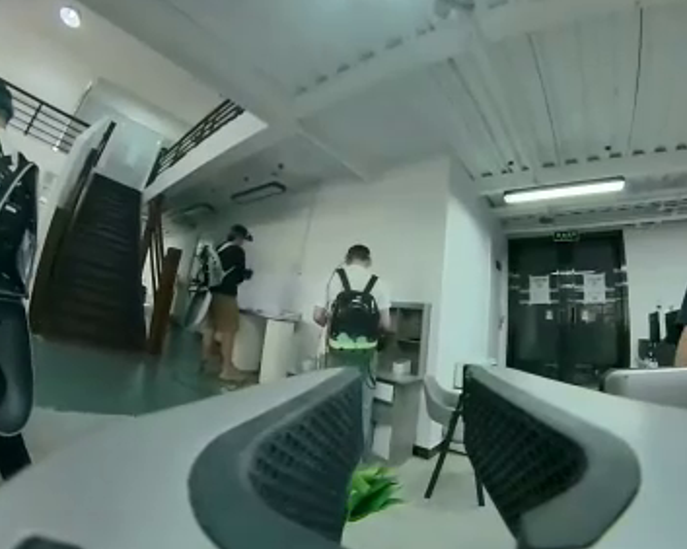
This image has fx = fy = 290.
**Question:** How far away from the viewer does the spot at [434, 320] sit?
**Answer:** 249.0cm.

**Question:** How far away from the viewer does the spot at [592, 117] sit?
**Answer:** 177.7cm.

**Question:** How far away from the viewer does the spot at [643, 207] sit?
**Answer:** 298.7cm.

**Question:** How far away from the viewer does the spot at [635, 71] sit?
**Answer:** 116.2cm.

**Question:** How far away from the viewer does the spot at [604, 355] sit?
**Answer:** 353.9cm.

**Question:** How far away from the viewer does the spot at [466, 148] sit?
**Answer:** 273.9cm.

